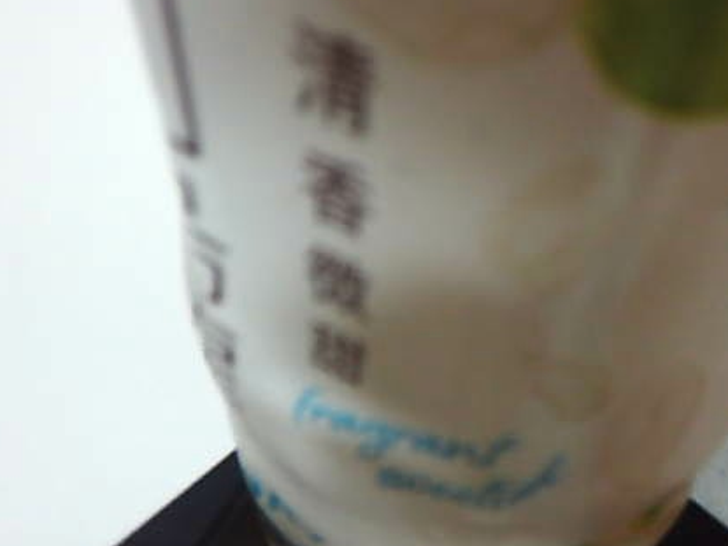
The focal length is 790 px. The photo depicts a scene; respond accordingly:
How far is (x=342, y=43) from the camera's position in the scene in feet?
0.122

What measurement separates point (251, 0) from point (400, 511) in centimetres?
4.3

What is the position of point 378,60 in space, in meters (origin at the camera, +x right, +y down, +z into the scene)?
(0.001, -0.010, 0.037)

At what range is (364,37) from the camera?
0.037 m

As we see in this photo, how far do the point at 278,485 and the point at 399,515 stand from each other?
0.55 inches

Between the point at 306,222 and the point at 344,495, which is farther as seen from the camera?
the point at 344,495

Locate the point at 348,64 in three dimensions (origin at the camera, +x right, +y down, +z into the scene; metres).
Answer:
(-0.001, -0.010, 0.037)

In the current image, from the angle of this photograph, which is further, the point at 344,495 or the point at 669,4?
the point at 344,495

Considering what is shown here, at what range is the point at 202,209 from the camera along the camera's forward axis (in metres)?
0.047

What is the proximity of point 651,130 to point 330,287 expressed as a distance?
0.019m

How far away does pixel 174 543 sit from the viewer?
90mm

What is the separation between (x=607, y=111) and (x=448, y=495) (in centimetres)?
3.2

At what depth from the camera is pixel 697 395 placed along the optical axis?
0.168m

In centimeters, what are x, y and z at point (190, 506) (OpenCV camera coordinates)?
(-2.0, 2.7, 9.7)

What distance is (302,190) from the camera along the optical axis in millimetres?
41

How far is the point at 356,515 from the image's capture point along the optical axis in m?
0.069

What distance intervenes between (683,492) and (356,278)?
0.081 m

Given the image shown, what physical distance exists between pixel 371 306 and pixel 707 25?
0.023 m

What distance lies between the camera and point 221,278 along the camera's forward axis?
0.163ft

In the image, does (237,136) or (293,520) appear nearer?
(237,136)

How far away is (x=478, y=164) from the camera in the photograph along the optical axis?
1.51 inches
